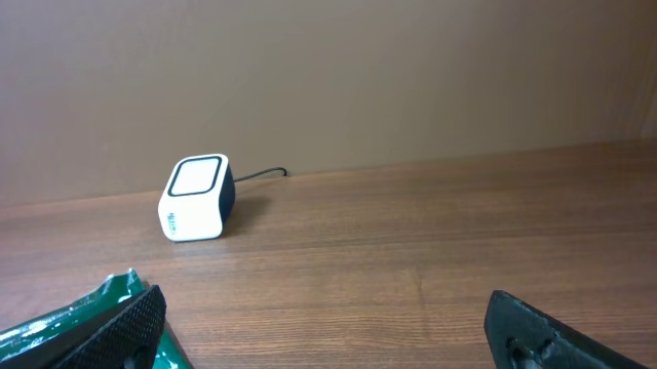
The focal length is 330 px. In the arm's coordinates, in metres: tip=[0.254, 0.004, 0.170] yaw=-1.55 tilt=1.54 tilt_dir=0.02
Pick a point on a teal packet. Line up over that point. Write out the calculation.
Teal packet: at (39, 329)
Spot straight below the gripper: below the image
Error right in the image: about -0.314 m
Error up in the image: about 0.164 m
Image right, in the arm's axes = (cos(yaw), sin(yaw)) = (cos(-1.55), sin(-1.55)) = (0.021, -1.000)
Image up, in the arm's axes = (-sin(yaw), cos(yaw)) = (1.000, 0.021)
Move = error right * image right + error up * image up = -0.314 * (0.021, -1.000) + 0.164 * (1.000, 0.021) = (0.157, 0.317) m
Target = tip + move = (0.254, 0.004) + (0.157, 0.317) = (0.411, 0.321) m
Length of the move = sqrt(0.157^2 + 0.317^2) = 0.354 m
Lined up before moving (within 0.02 m)? 0.354 >= 0.02, so no
